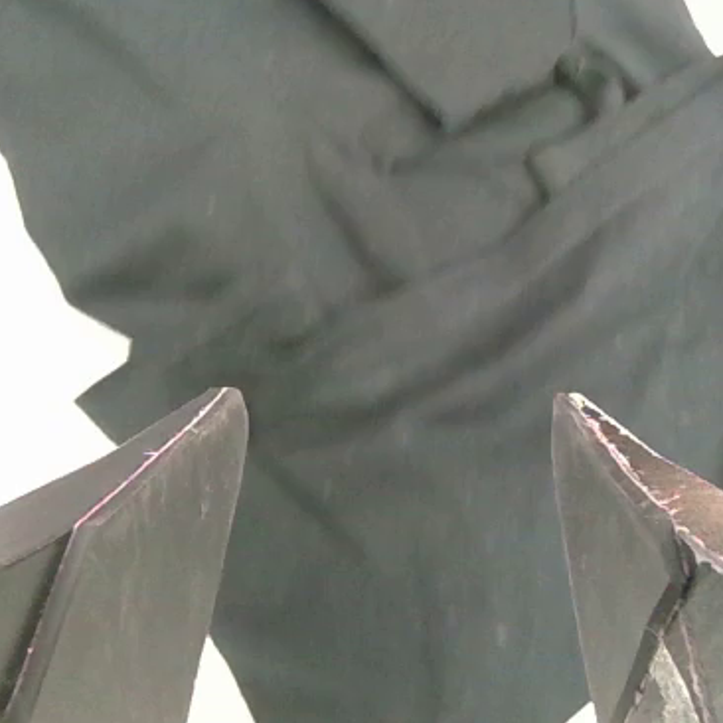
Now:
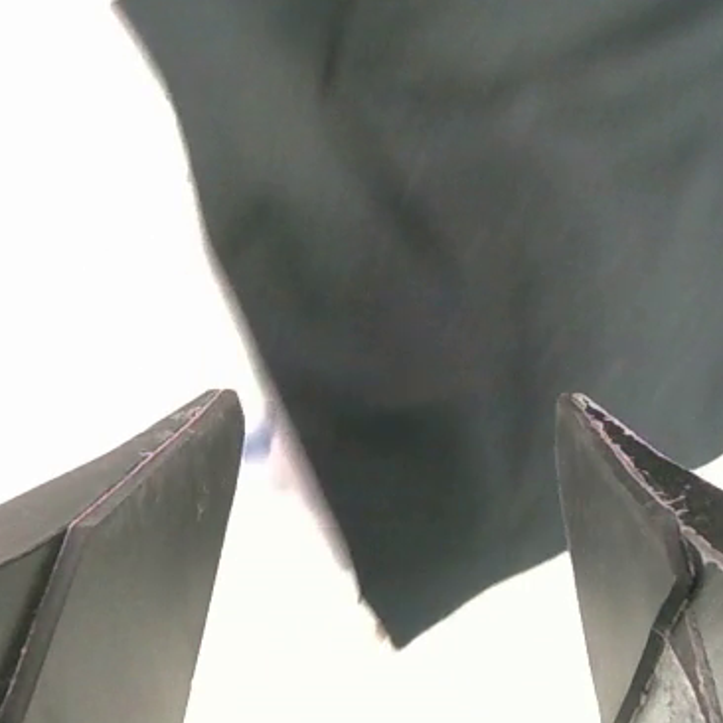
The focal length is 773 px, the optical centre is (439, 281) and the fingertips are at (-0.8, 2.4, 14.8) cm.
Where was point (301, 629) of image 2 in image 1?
out of view
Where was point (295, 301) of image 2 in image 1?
[245, 627]
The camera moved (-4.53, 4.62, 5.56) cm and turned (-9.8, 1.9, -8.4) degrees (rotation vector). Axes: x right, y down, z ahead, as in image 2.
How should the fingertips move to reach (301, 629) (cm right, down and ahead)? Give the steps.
Same point in image 1: out of view, so can't triangulate
Estimated depth: about 19.3 cm
Right of the camera = (x - centre x) * depth / focal length = (301 - 439) * 19.3 / 773 = -3.4 cm
Down from the camera = (y - centre y) * depth / focal length = (629 - 281) * 19.3 / 773 = 8.7 cm
Offset = (right, down, depth) - fingertips = (-3.4, 8.7, 19.3) - (-0.8, 2.4, 14.8) = (-2.6, 6.3, 4.5) cm
Between the fingers? no
